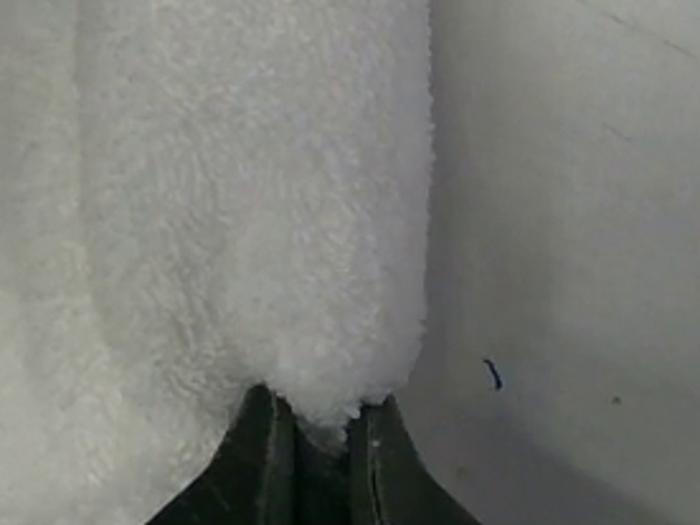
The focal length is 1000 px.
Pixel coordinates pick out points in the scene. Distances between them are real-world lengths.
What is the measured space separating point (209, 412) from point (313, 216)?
3.3 cm

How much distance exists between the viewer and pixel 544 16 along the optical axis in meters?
0.150

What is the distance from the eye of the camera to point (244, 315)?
135mm

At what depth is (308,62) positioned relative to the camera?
0.139m

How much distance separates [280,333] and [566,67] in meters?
0.059

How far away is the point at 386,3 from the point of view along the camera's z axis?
13.9 centimetres

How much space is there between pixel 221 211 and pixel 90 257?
0.029m

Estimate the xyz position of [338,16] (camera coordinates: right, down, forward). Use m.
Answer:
(-0.002, -0.034, 0.139)

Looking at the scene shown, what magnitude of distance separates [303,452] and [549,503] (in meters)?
0.050

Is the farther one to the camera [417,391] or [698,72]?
[417,391]

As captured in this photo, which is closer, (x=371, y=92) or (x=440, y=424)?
(x=371, y=92)

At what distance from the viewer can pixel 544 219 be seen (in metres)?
0.152

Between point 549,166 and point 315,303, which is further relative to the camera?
point 549,166

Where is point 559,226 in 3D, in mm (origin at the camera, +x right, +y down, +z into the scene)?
(31, -5, 151)

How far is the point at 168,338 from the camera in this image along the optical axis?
14.6cm

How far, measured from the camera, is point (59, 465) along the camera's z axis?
0.549 ft

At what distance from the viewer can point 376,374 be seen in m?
0.130

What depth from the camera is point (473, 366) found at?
159 mm

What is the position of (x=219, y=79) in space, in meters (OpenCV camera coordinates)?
(-0.019, -0.026, 0.142)

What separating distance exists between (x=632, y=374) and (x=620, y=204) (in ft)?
0.083

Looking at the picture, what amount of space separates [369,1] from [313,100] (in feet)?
0.052
